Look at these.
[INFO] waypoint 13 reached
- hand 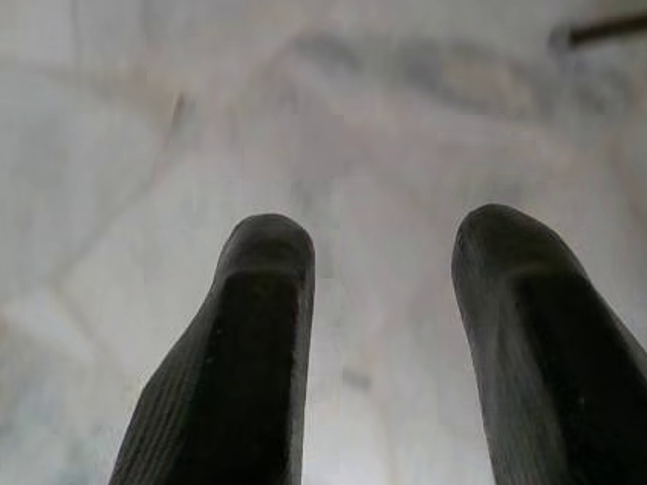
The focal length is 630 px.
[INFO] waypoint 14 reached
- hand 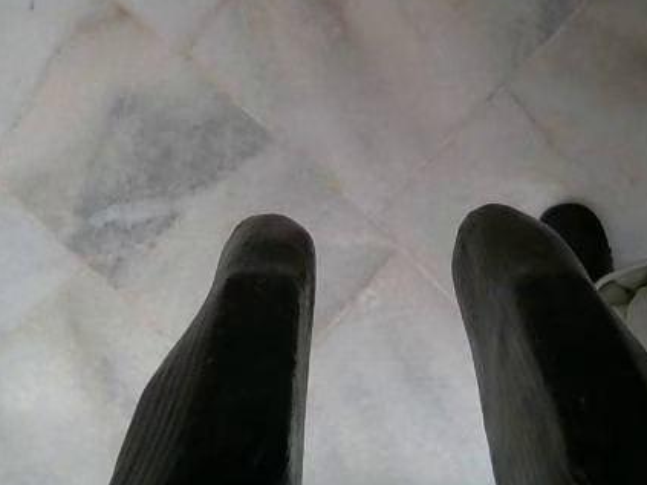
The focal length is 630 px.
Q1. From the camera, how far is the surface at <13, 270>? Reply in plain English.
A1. The distance from the camera to the surface at <13, 270> comes out to 75.2 cm.

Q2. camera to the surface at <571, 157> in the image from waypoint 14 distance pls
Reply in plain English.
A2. From where the picture was taken, the surface at <571, 157> in the image from waypoint 14 is about 62.4 cm away.

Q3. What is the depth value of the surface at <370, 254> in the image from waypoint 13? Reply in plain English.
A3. The scene depth at the surface at <370, 254> in the image from waypoint 13 is 70.6 cm.

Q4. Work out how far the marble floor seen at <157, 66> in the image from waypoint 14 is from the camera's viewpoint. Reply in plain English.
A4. Along the camera's viewing axis, the marble floor seen at <157, 66> in the image from waypoint 14 is 69.2 cm out.

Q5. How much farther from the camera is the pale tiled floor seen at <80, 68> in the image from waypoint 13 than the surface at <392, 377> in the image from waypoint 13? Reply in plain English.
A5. The depth gap between the surface at <392, 377> in the image from waypoint 13 and the farther pale tiled floor seen at <80, 68> in the image from waypoint 13 is 12.0 cm.

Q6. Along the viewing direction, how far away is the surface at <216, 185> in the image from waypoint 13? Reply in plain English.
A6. The surface at <216, 185> in the image from waypoint 13 sits 76.5 cm from the camera.

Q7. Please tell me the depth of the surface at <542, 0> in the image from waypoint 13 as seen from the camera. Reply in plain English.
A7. The range from the camera to the surface at <542, 0> in the image from waypoint 13 is 74.4 cm.

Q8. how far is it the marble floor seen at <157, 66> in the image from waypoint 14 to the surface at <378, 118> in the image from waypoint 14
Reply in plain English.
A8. In the real scene, the marble floor seen at <157, 66> in the image from waypoint 14 and the surface at <378, 118> in the image from waypoint 14 are separated by 25.8 cm, point to point.

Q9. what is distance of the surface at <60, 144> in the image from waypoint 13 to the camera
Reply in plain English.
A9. Looking through the camera, the surface at <60, 144> in the image from waypoint 13 is about 81.2 cm away.

